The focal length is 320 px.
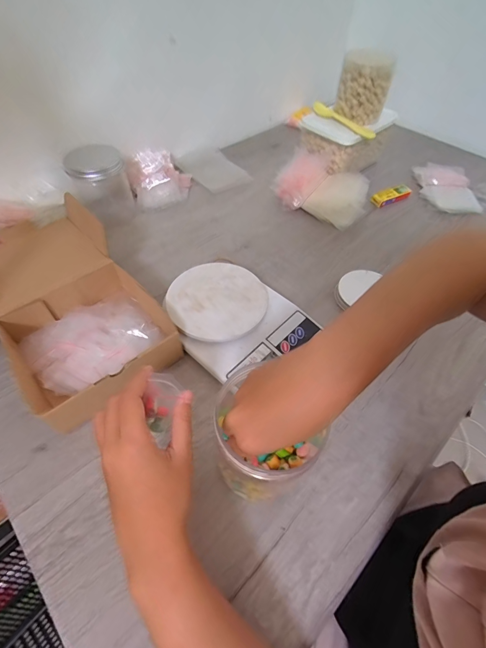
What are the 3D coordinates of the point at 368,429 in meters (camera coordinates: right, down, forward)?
(0.144, 0.121, 0.367)

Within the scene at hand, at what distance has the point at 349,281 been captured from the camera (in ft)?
1.576

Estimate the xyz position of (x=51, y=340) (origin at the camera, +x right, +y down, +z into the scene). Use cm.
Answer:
(-24.3, 2.2, 40.6)

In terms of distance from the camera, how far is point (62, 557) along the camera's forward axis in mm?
289

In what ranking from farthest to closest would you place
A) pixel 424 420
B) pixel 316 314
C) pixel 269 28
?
pixel 269 28 > pixel 316 314 > pixel 424 420

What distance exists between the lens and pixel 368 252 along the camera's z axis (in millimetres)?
562

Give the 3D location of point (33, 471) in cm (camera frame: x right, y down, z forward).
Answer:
(-21.6, 15.2, 33.0)

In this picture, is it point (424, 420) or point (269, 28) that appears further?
point (269, 28)

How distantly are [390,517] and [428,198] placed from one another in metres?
0.603

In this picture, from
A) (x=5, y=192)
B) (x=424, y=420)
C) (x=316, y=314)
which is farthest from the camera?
(x=5, y=192)

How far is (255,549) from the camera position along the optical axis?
29.9 centimetres

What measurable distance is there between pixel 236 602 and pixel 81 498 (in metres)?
0.173

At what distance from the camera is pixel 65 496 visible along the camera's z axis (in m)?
0.318

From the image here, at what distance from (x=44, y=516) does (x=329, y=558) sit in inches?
10.71

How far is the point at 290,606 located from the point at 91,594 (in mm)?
169

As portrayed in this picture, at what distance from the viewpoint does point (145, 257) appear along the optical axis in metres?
0.534

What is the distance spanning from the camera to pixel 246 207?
603mm

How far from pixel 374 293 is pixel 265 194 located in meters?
0.448

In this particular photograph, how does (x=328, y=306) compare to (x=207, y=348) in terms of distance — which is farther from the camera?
(x=328, y=306)

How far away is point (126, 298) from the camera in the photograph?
17.66 inches

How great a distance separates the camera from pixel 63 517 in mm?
308

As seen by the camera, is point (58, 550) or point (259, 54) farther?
point (259, 54)

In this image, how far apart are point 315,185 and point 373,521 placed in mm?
548
